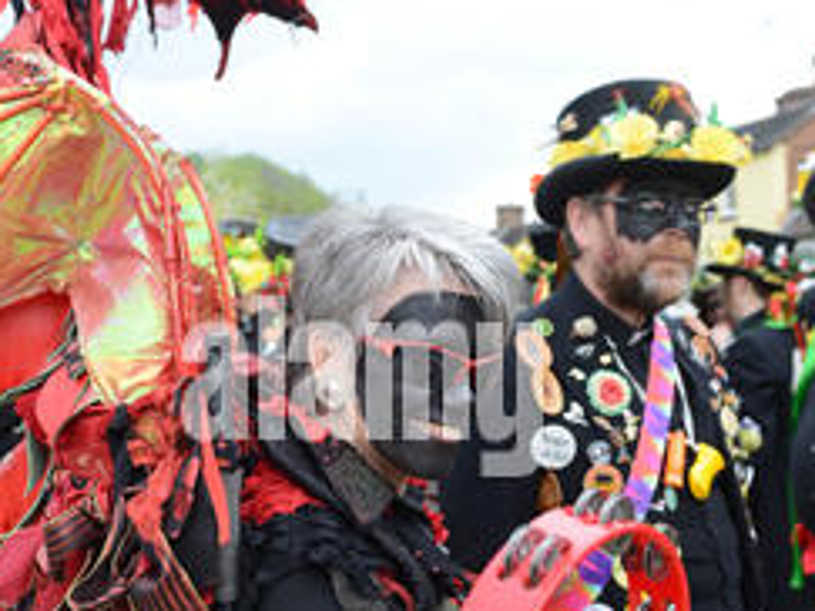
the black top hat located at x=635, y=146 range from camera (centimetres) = 245
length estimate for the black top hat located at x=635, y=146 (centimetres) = 33
